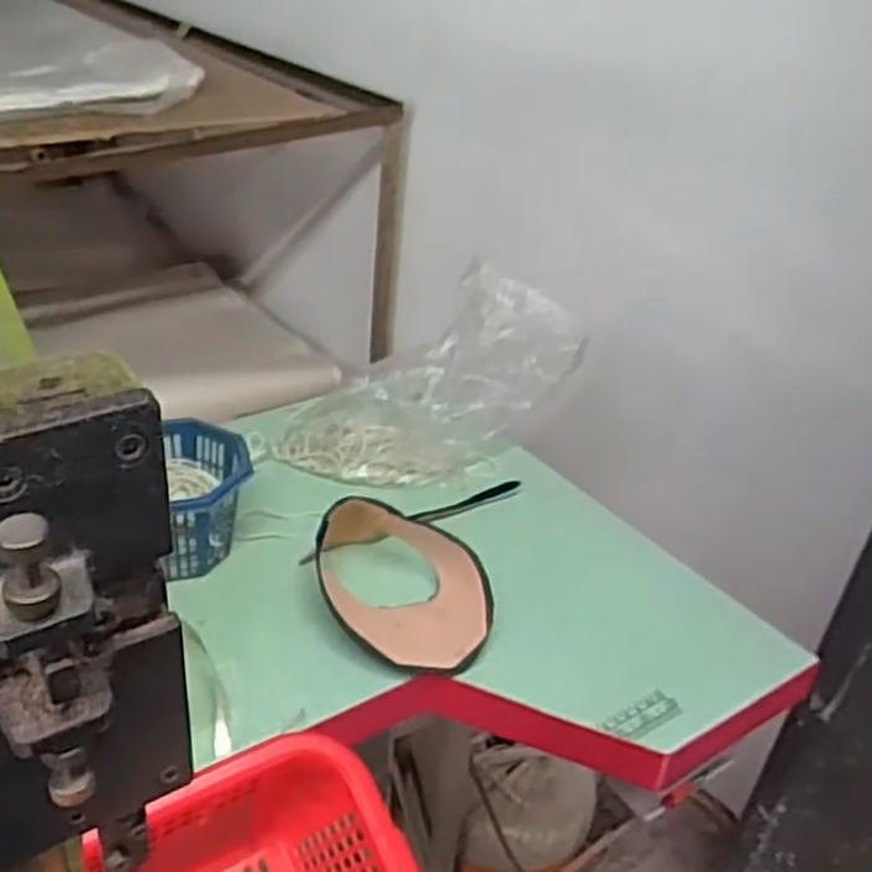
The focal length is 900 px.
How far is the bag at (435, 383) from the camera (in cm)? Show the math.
Edges: (339, 481), (553, 301)
Real size ≈ 27.1 cm
Size in pixels = √((553 - 339)² + (481 - 301)²) = 280 px
Depth = focal length · real size / size in pixels = 900 · 27.1 / 280 = 87.1 cm
